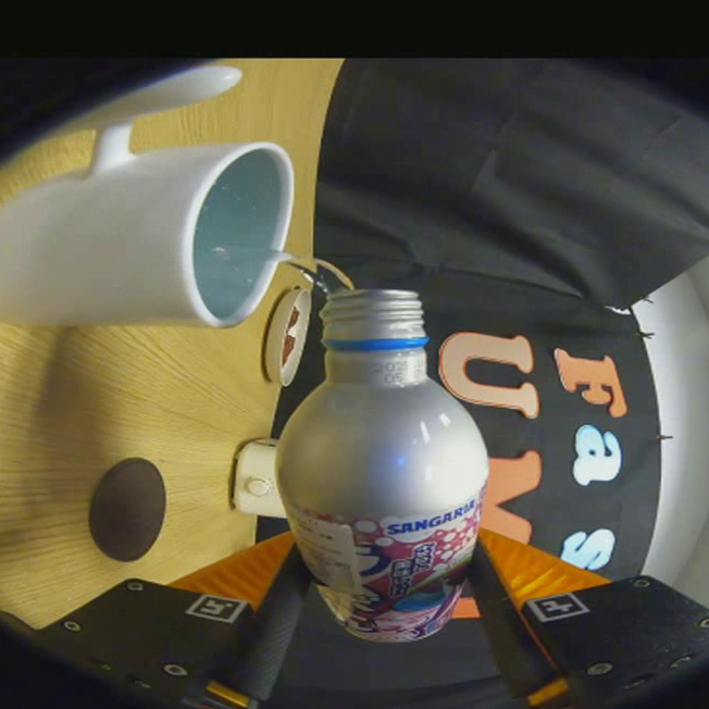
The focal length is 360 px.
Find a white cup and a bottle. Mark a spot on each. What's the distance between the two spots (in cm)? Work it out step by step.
White cup: at (139, 240), depth: about 6.7 cm
Bottle: at (382, 469), depth: about 8.7 cm
Gap across the image: about 9.2 cm
Depth gap = 8.7 - 6.7 = 2.0 cm
Distance = sqrt(gap across the image^2 + depth gap^2) = sqrt(9.2^2 + 2.0^2) = 9.4 cm
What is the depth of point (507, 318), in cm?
97.0
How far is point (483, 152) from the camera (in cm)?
60.2
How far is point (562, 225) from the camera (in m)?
0.784
